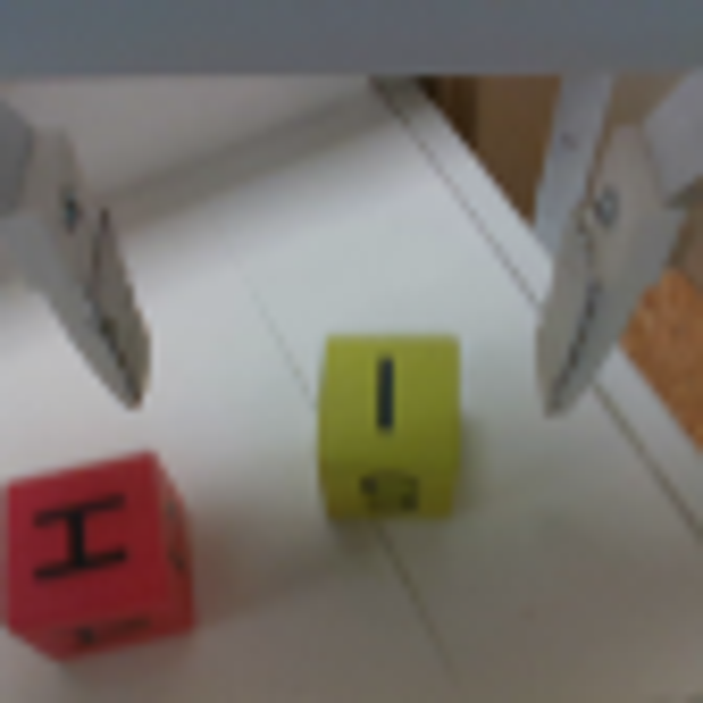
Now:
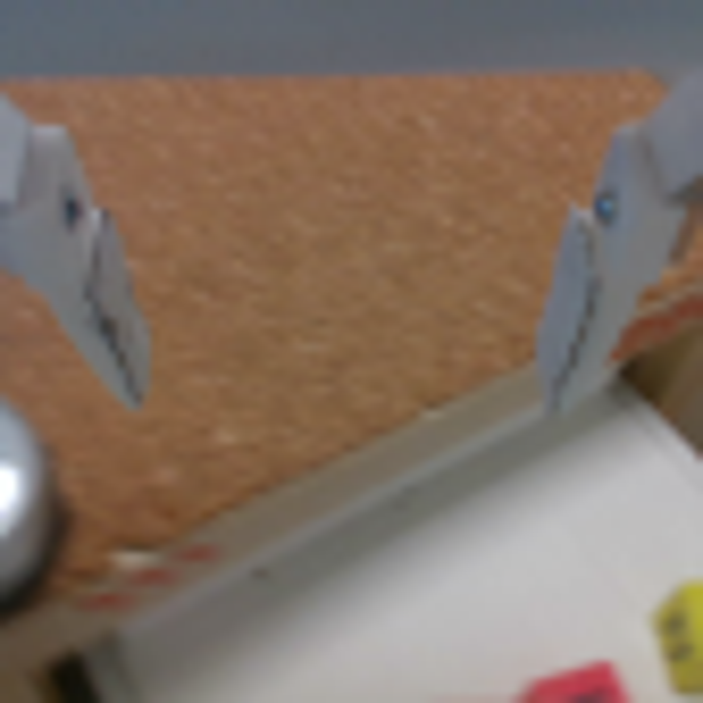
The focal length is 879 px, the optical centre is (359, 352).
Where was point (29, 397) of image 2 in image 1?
out of view
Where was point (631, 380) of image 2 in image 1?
[434, 94]
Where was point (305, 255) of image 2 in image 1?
out of view
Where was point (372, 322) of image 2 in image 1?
out of view
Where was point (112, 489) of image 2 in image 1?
out of view
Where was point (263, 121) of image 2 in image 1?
out of view
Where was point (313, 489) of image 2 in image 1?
out of view
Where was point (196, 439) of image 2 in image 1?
out of view
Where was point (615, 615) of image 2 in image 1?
[277, 413]
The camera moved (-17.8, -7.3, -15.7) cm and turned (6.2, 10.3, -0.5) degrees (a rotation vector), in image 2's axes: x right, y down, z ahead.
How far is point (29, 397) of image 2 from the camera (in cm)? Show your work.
Same point in image 1: out of view, so can't triangulate
Depth by eye ≈ 30.0 cm
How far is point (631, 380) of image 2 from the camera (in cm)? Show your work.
Same point in image 1: (434, 94)
Lens distortion: small
Without the rotation = (434, 94) rotated by (-6.2, -10.3, 0.5) degrees = (277, 195)
Parallax in x = 277 - 631 = -354 px
Pixels from centre = 277 - 359 = -82 px
Depth = (focal length × move right - pixels from centre × move ahead) / parallax = (879 × (-17.8) - (-82) × (-15.7)) / (-354) = (-15646.2 - 1287.4) / (-354) = -16933.6 / (-354) = 47.8 cm
